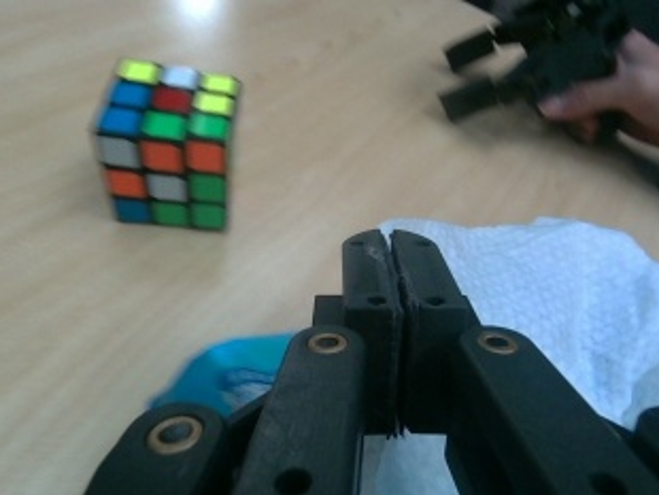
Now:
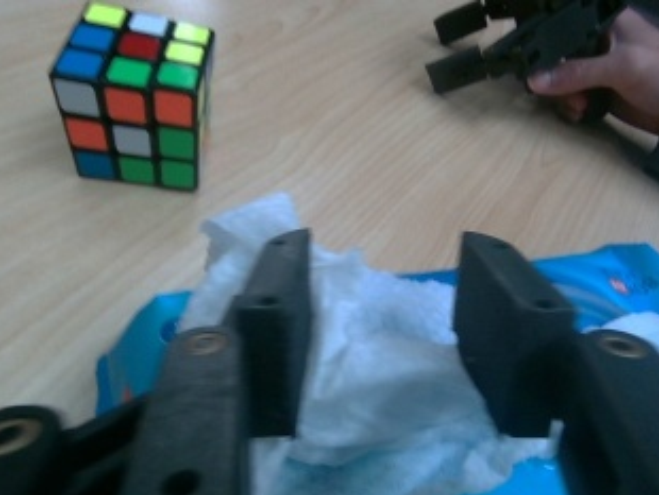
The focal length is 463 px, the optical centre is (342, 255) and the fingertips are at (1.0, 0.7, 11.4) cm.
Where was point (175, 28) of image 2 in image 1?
[203, 79]
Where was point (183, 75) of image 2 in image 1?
[213, 125]
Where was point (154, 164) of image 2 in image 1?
[186, 208]
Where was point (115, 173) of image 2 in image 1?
[150, 217]
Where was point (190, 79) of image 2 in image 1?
[219, 128]
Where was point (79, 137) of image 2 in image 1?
[118, 186]
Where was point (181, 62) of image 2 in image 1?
[211, 113]
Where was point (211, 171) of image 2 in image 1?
[238, 209]
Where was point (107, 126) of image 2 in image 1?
[143, 175]
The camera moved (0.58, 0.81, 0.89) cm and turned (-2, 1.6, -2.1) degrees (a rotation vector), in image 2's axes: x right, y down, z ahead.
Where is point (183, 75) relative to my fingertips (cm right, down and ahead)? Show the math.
In image 1: (213, 125)
Lens distortion: small
Corrected for the turn = (213, 125) rotated by (2, -1.6, 2.1) degrees = (203, 101)
Parallax in y = 101 - 75 = 26 px
Pixels from centre = 101 - 255 = -154 px
Depth = (focal length * move down - pixels from centre * move ahead) / parallax = (463 * 0.81 - (-154) * 0.89) / 26 = (375.03 - (-137.06)) / 26 = 512.09 / 26 = 19.7 cm
Right of the camera = (x - centre x) * depth / focal length = (183 - 342) * 19.7 / 463 = -6.8 cm
Down from the camera = (y - centre y) * depth / focal length = (75 - 255) * 19.7 / 463 = -7.7 cm
Offset = (right, down, depth) - fingertips = (-6.8, -7.7, 19.7) - (1.0, 0.7, 11.4) = (-7.8, -8.4, 8.3) cm
Between the fingers? no
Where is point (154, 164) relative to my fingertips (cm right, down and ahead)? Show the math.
In image 1: (186, 208)
Lens distortion: small
Corrected for the turn = (186, 208) rotated by (2, -1.6, 2.1) degrees = (173, 185)
Parallax in y = 185 - 164 = 21 px
Pixels from centre = 185 - 255 = -70 px
Depth = (focal length * move down - pixels from centre * move ahead) / parallax = (463 * 0.81 - (-70) * 0.89) / 21 = (375.03 - (-62.3)) / 21 = 437.33 / 21 = 20.8 cm
Right of the camera = (x - centre x) * depth / focal length = (154 - 342) * 20.8 / 463 = -8.4 cm
Down from the camera = (y - centre y) * depth / focal length = (164 - 255) * 20.8 / 463 = -4.1 cm
Offset = (right, down, depth) - fingertips = (-8.4, -4.1, 20.8) - (1.0, 0.7, 11.4) = (-9.4, -4.8, 9.4) cm
Between the fingers? no
